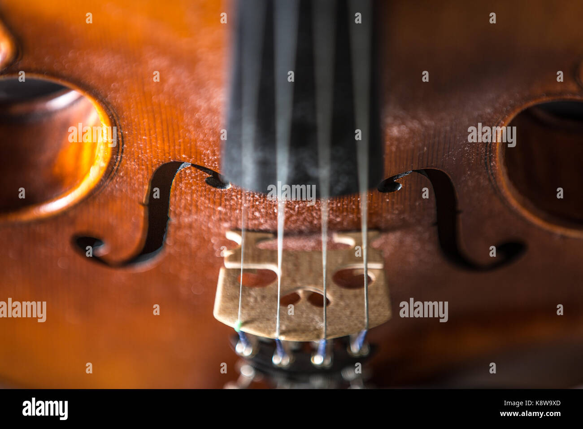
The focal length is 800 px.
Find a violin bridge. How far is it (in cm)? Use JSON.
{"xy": [304, 286], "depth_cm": 19.9}
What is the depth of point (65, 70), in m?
0.194
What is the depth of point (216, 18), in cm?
18.2
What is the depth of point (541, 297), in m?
0.235
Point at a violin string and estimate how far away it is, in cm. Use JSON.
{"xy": [242, 261], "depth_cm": 20.3}
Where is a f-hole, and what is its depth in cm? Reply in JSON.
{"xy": [151, 215], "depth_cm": 21.4}
